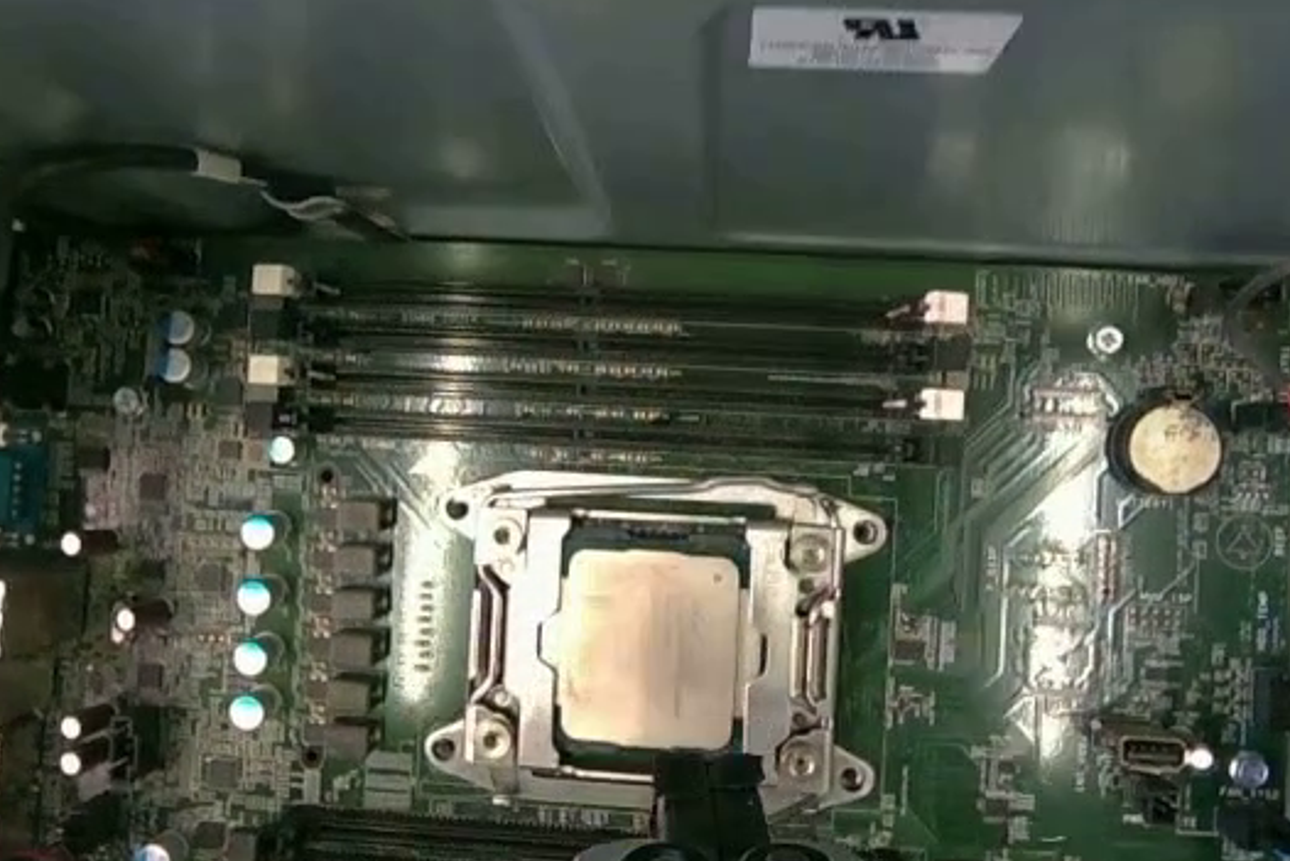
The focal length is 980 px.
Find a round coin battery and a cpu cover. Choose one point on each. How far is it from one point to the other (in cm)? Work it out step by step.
Round coin battery: pixel (1166, 445), depth ~ 21.2 cm
Cpu cover: pixel (810, 619), depth ~ 21.6 cm
Difference across the image ~ 8.7 cm
Depth difference = 21.6 - 21.2 = 0.4 cm
Straight-line distance = sqrt(difference across the image**2 + depth difference**2) = sqrt(8.7**2 + 0.4**2) = 8.7 cm
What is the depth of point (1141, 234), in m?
0.200
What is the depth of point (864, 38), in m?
0.115
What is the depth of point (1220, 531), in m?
0.216
